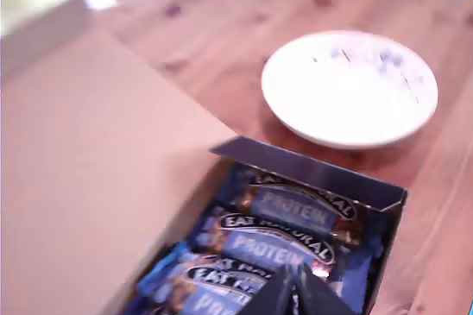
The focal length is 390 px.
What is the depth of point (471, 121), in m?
0.453
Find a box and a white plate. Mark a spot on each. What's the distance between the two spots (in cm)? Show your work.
Box: at (112, 173), depth ≈ 26.3 cm
White plate: at (346, 89), depth ≈ 48.3 cm
Difference in the image plane ≈ 22.4 cm
Depth difference = 48.3 - 26.3 = 22.0 cm
Distance = √(difference in the image plane² + depth difference²) = √(22.4² + 22.0²) = 31.4 cm
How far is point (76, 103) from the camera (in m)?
0.268
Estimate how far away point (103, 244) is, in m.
0.244
